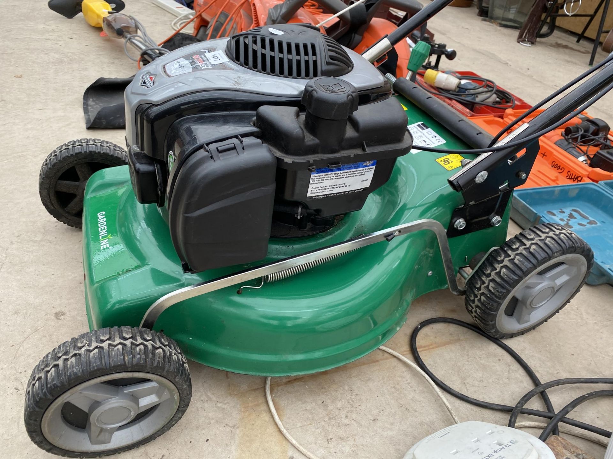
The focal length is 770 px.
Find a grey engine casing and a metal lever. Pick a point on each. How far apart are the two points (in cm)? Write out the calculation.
Grey engine casing: pixel (222, 80), depth ≈ 96.1 cm
Metal lever: pixel (306, 259), depth ≈ 103.5 cm
Offset in the image plane ≈ 25.0 cm
Depth offset = 103.5 - 96.1 = 7.4 cm
Straight-line distance = sqrt(offset in the image plane^2 + depth offset^2) = sqrt(25.0^2 + 7.4^2) = 26.1 cm
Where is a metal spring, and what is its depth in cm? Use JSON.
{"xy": [297, 268], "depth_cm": 107.7}
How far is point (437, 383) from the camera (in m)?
1.197
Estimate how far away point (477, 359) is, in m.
1.258
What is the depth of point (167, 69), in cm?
99.6
